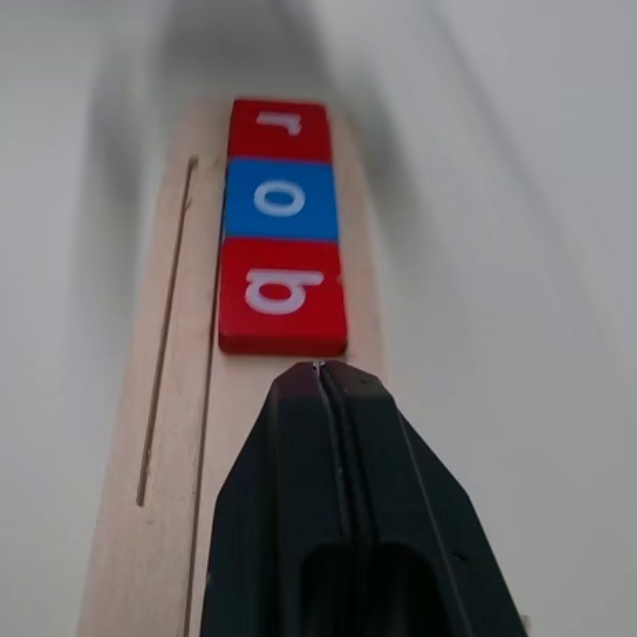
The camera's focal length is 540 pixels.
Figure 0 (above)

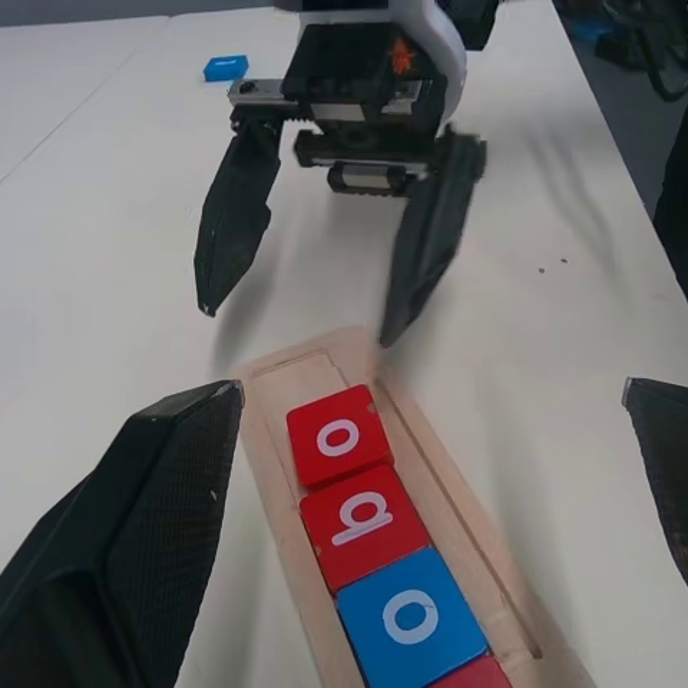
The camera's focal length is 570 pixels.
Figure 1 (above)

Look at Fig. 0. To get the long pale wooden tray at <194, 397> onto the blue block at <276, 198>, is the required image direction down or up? up
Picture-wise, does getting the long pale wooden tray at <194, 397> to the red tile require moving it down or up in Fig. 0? up
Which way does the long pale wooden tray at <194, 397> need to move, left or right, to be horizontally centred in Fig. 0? right
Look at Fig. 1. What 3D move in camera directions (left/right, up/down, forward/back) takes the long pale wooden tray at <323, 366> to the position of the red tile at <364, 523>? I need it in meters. right 0.020 meters, down 0.047 meters, back 0.057 meters
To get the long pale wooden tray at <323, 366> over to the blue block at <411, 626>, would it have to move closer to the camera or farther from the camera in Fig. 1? closer
